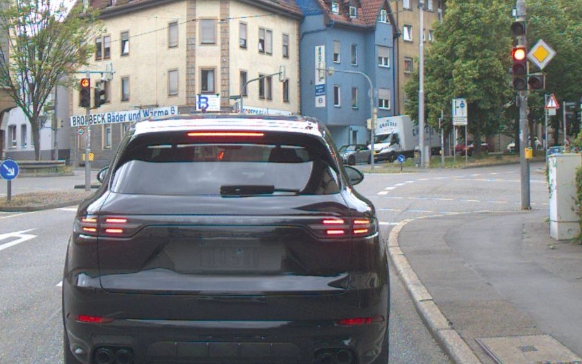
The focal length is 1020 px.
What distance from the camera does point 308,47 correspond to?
7880 centimetres

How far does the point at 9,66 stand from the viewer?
50591 mm

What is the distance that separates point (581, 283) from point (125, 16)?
67.1 meters

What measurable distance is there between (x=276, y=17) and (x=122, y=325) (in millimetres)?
71059

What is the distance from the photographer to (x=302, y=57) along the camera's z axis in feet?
259

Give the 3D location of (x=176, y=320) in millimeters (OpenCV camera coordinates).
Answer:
(-621, 713, 5498)

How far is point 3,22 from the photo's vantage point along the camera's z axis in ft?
185

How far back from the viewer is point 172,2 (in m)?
69.8

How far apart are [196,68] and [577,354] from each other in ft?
206

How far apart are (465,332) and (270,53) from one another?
2662 inches

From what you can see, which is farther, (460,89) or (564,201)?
(460,89)

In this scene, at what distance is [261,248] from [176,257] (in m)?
0.47

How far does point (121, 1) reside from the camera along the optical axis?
74.2 m

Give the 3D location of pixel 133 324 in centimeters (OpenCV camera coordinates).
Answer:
(-87, 75, 559)

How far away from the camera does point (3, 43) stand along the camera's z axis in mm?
56411

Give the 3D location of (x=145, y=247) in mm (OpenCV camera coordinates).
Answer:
(-805, 343, 5581)

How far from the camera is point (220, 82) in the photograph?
68.8 metres

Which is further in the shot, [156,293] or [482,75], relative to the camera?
[482,75]

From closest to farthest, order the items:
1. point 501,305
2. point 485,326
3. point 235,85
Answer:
point 485,326
point 501,305
point 235,85

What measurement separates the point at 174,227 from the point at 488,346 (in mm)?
2791

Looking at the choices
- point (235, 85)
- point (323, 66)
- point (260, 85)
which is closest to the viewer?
point (323, 66)

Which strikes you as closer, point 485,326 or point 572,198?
point 485,326

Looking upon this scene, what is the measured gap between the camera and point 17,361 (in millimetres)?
6988
